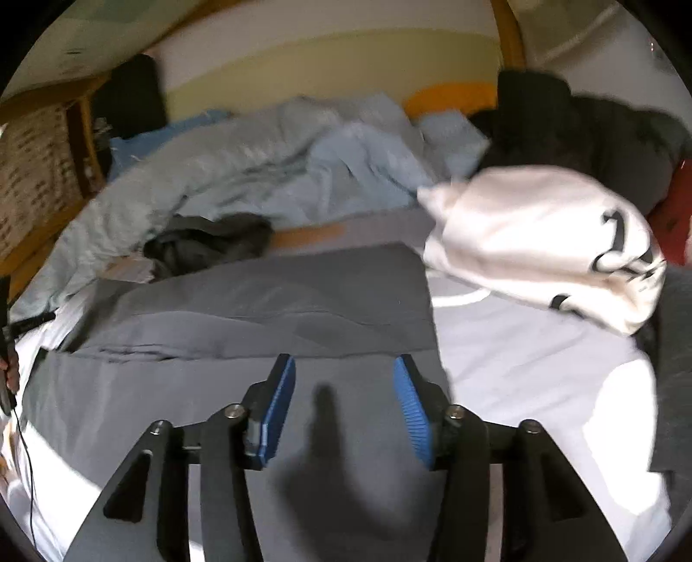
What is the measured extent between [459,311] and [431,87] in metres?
0.88

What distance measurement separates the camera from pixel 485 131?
0.55 meters

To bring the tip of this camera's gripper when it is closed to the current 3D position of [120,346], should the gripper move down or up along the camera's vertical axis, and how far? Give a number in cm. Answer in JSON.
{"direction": "down", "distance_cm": 2.9}

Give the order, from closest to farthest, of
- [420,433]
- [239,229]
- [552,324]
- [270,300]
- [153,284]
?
[420,433] < [552,324] < [270,300] < [153,284] < [239,229]

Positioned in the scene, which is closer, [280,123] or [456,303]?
[456,303]

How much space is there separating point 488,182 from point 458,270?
0.12 meters

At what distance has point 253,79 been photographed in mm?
743

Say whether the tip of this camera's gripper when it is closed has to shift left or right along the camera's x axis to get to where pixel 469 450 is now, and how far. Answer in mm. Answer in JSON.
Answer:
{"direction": "right", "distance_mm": 32}

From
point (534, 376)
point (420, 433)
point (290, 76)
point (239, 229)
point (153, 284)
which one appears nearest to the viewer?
point (420, 433)

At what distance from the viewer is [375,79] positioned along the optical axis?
2.478ft

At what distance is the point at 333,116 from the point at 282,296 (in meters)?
0.57

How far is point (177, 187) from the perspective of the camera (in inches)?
22.29

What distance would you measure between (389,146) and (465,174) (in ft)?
0.55

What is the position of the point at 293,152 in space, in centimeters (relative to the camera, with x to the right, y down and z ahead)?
(-13.5, -36.4, 61.9)

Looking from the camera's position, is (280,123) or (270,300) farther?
(280,123)

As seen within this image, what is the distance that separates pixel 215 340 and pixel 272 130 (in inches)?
26.55

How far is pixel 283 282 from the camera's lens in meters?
0.28

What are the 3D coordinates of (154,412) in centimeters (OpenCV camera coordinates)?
(-15.6, 9.9, 16.0)

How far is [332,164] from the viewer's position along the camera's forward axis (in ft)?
1.71

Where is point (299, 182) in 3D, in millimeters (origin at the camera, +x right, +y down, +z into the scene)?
(-88, -215, 488)

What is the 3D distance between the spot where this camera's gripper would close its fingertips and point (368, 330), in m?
0.08

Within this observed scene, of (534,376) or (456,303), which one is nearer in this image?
(534,376)

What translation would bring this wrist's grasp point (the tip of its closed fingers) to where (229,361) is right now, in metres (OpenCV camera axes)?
(-0.091, 0.018, 0.059)

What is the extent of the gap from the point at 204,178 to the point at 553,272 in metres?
0.74

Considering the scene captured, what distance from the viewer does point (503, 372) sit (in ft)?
0.56

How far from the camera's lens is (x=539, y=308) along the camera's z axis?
213 millimetres

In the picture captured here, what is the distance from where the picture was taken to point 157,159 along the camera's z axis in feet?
1.99
